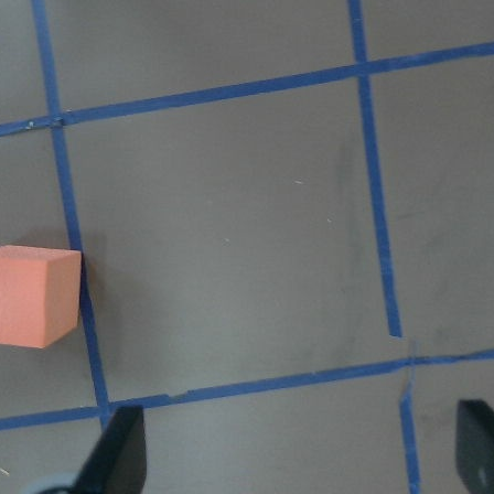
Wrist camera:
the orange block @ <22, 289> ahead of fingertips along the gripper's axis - 7.4 inches
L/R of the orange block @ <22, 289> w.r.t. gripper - left
